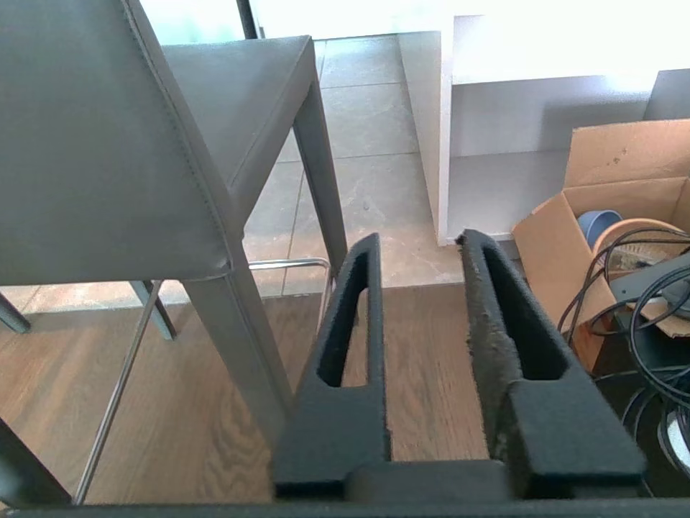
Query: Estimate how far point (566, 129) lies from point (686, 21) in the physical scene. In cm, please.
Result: Approximately 35.2 cm
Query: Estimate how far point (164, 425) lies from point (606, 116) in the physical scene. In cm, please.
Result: Approximately 118.2 cm
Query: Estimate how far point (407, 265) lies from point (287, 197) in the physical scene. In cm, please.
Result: Approximately 45.0 cm
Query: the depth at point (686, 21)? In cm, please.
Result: Approximately 78.1 cm
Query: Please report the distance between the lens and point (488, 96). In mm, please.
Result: Approximately 1079 mm
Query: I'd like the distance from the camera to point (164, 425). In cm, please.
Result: Approximately 84.4 cm
